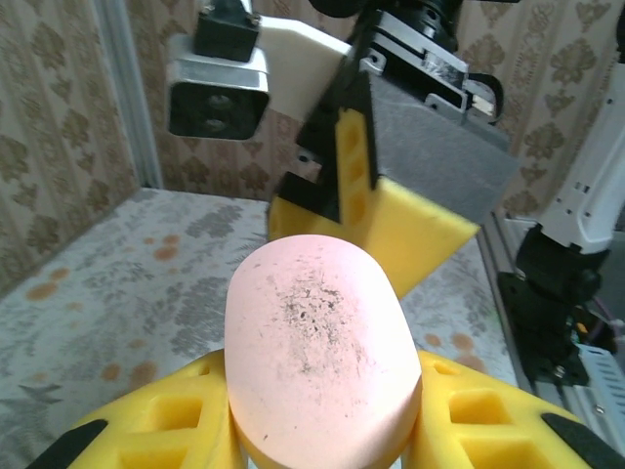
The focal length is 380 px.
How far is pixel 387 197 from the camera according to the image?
0.340 feet

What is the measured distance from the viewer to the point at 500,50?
2.072ft

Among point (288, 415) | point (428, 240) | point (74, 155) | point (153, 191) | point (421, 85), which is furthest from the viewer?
point (153, 191)

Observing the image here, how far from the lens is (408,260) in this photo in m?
0.113

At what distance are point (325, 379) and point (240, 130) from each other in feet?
0.451

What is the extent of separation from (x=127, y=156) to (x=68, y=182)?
16.9 cm

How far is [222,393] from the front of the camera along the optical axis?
71 mm

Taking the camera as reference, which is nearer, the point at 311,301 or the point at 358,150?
the point at 311,301

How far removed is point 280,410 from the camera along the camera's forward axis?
0.221 ft

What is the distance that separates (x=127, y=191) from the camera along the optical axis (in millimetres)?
846

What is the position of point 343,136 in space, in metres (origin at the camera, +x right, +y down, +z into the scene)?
(0.009, -0.034, 0.130)

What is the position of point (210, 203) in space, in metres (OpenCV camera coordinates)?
(-0.219, -0.065, 0.790)

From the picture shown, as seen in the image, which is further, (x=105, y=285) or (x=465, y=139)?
(x=105, y=285)

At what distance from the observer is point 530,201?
2.486 feet

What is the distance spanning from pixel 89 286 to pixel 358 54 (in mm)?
583

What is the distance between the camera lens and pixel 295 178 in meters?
0.199

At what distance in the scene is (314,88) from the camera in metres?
0.175

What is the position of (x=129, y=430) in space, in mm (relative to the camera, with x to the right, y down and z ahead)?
(-30, 31, 60)

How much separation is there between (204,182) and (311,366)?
86.7 centimetres

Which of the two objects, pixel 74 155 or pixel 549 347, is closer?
pixel 549 347

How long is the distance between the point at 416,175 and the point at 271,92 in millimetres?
101

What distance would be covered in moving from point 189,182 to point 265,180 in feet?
0.618

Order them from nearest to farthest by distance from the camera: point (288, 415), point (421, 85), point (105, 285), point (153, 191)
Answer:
point (288, 415) < point (421, 85) < point (105, 285) < point (153, 191)
